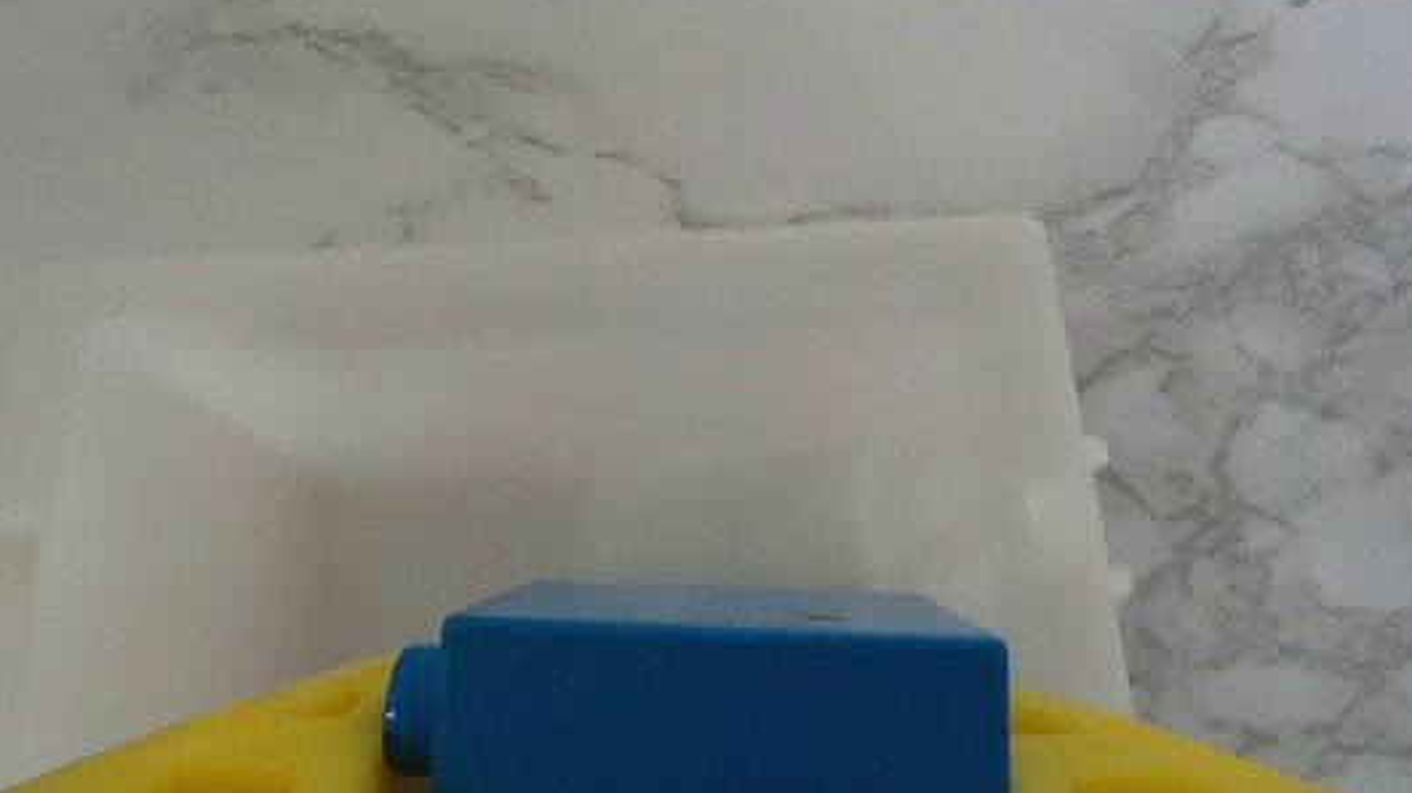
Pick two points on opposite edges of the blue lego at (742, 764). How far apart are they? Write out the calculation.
Physical span: about 4.2 cm
Edge pixels: (393, 764), (1007, 764)
Span in the image = 1007 - 393 = 614 px
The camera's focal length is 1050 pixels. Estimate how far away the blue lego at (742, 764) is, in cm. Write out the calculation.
Depth = focal length * physical span / span in the image = 1050 * 4.2 / 614 = 7.2 cm
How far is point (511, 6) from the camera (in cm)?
22.8
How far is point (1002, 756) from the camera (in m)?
0.07
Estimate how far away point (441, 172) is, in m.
0.21
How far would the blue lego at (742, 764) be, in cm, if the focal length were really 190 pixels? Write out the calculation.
Depth = focal length * physical span / span in the image = 190 * 4.2 / 614 = 1.3 cm
